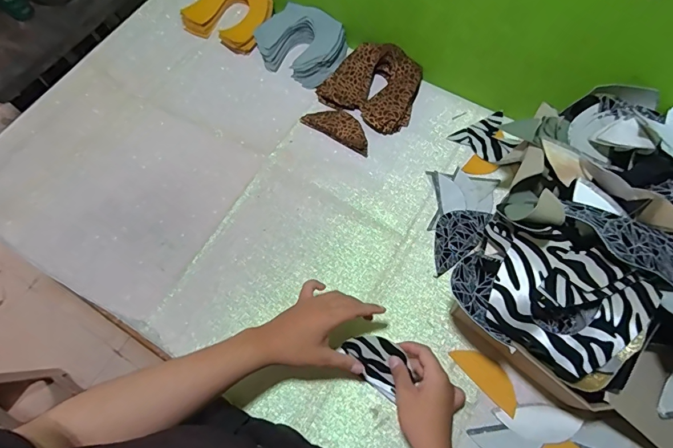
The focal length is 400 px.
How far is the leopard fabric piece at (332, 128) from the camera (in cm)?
67.6
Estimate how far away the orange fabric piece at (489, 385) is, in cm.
52.6
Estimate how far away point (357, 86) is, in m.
0.672
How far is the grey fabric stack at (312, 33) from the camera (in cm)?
72.9
